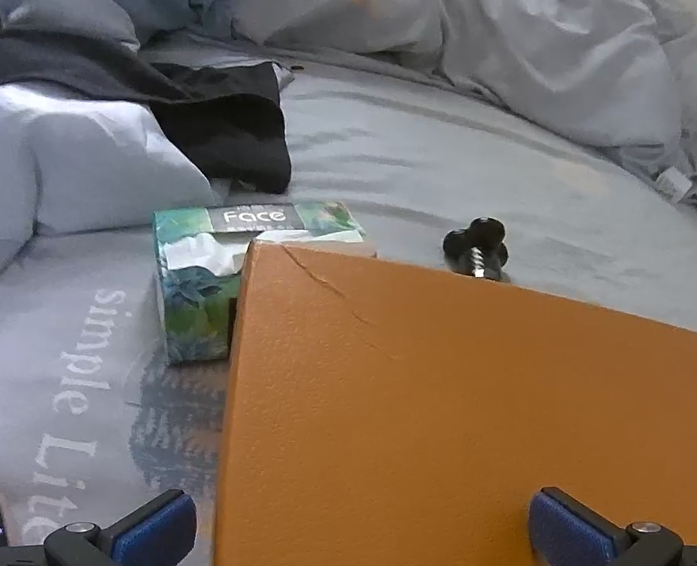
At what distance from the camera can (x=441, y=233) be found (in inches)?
16.01

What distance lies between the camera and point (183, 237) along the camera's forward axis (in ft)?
0.863

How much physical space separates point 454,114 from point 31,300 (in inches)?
20.78

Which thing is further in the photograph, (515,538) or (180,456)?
(180,456)

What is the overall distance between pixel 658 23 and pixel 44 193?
1031 mm

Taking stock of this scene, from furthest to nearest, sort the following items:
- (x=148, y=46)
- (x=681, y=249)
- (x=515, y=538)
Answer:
(x=148, y=46) > (x=681, y=249) > (x=515, y=538)

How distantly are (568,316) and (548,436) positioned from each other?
0.052 m

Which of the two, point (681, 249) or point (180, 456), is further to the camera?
point (681, 249)

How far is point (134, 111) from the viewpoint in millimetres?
346

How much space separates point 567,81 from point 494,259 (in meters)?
0.473

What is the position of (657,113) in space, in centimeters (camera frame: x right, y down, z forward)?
(45.4, -27.5, 66.6)

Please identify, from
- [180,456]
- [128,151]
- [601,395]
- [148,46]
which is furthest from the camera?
[148,46]

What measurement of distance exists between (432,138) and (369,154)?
4.34 inches

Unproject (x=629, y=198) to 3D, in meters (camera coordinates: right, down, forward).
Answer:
(0.357, -0.122, 0.608)

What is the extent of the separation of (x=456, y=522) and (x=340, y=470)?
0.031 metres

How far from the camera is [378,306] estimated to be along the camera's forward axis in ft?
0.519

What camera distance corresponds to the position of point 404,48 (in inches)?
27.23

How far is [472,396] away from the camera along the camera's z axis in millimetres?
142

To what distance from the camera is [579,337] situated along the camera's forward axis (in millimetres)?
166

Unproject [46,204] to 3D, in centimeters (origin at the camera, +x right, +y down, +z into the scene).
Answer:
(-19.5, -5.8, 30.2)

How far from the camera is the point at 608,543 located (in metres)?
0.083

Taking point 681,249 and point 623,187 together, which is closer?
point 681,249

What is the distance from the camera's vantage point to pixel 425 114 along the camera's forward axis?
61.0 centimetres
